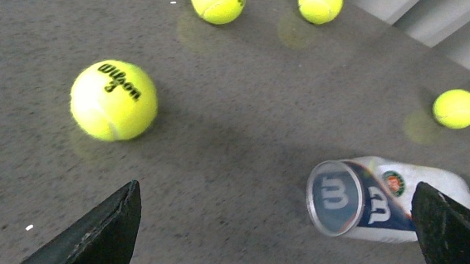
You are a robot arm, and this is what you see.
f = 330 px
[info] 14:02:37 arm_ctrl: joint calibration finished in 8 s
Question: If you want to line up with the tennis can near [384, 200], is it a left or a right move? Answer in JSON.
Answer: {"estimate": "right"}

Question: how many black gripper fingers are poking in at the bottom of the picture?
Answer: there are two black gripper fingers.

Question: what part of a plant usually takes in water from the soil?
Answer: the roots take in water from the soil.

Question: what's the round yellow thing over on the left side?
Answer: it's a tennis ball.

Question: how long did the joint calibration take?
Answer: 8 seconds

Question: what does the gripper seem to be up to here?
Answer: picking up tennis balls

